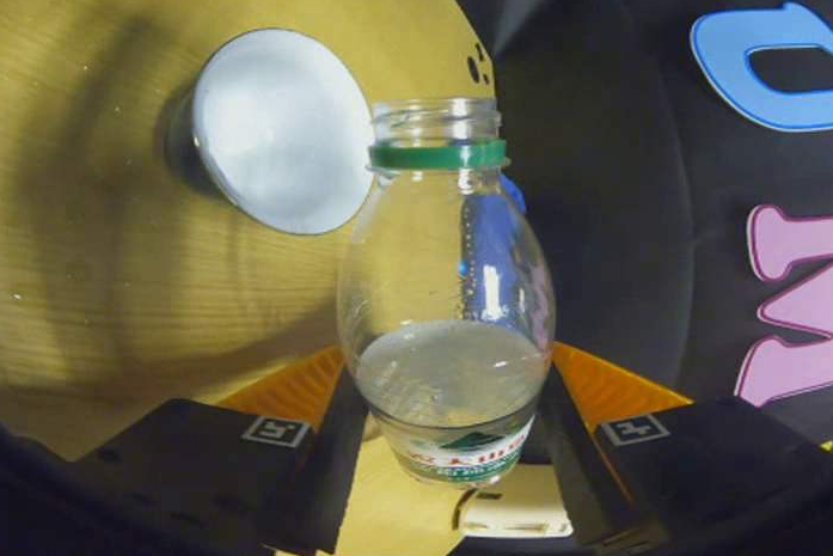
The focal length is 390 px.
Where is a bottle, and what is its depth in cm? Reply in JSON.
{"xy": [445, 294], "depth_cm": 9.1}
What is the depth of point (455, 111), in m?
0.086
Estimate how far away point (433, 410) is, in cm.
9.6
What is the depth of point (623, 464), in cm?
6.0
